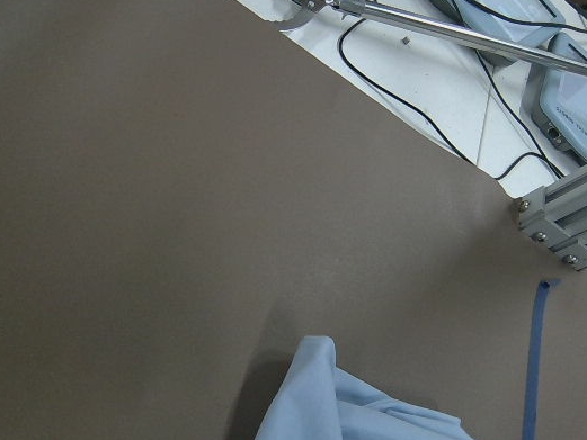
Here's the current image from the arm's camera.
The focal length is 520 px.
how far away is pixel <190, 298> from the camera in this shot
(in cm)
The depth is 25 cm.
how far away is pixel <192, 8> from the camera in this shot
(in cm)
The depth is 34 cm.
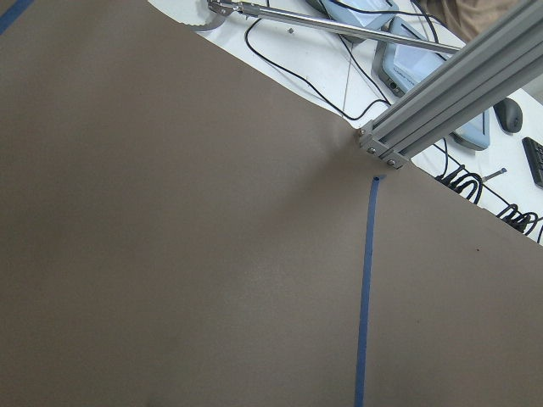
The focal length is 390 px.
how far away is pixel <73, 220> from the camera in this shot
(in cm)
The depth is 29 cm.
how far away is pixel <117, 103> from the camera in this shot
(in cm)
The depth is 35 cm.
